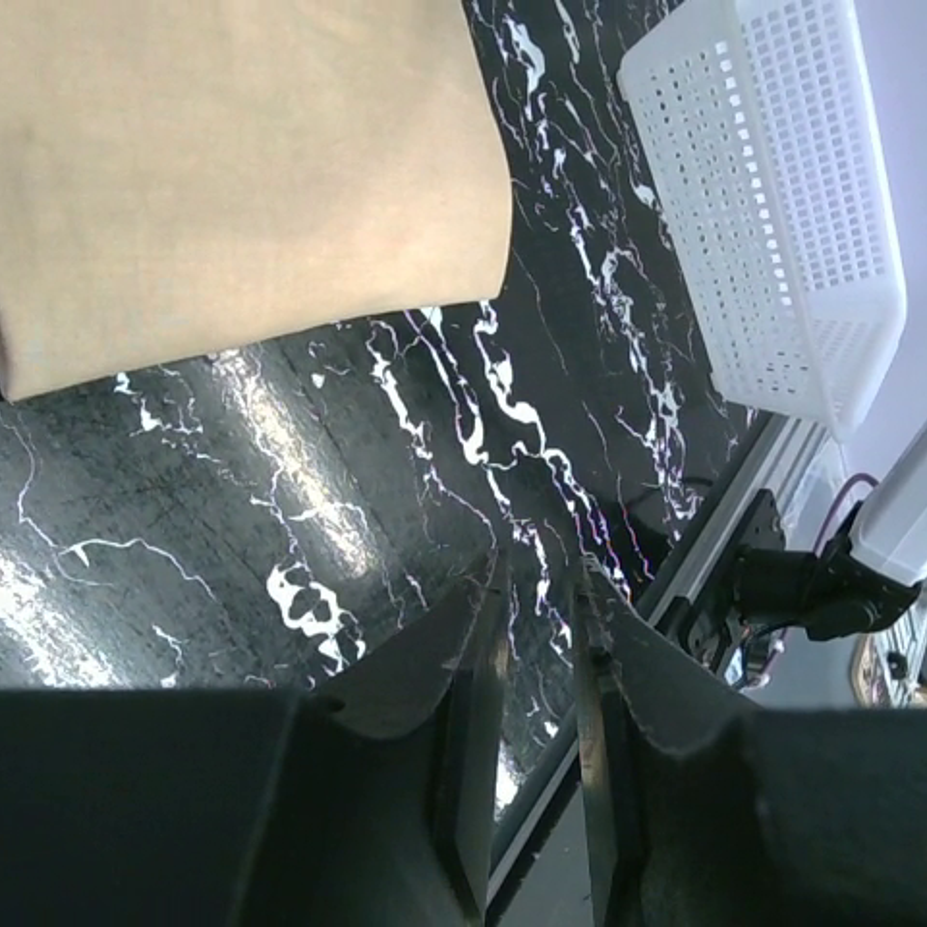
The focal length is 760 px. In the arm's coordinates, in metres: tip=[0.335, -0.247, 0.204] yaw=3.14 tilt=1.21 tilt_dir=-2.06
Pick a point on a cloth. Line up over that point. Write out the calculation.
Cloth: pixel (168, 178)
Spot straight below the gripper: (125, 556)
Gap right in the image ≈ -0.007 m (measured in the arm's xy plane; from this camera angle, the point appears right of the landing spot)
Gap up in the image ≈ 0.129 m
Image right, in the arm's axes = (cos(yaw), sin(yaw)) = (cos(3.14), sin(3.14)) = (-1.000, 0.002)
Image up, in the arm's axes = (-sin(yaw), cos(yaw)) = (-0.002, -1.000)
Move = gap right * image right + gap up * image up = -0.007 * (-1.000, 0.002) + 0.129 * (-0.002, -1.000) = (0.007, -0.129) m
New position = tip + move = (0.335, -0.247) + (0.007, -0.129) = (0.342, -0.376) m
Length of the move = sqrt(0.007^2 + (-0.129)^2) = 0.129 m
Lined up before the move (within 0.02 m)? 0.129 >= 0.02, so no
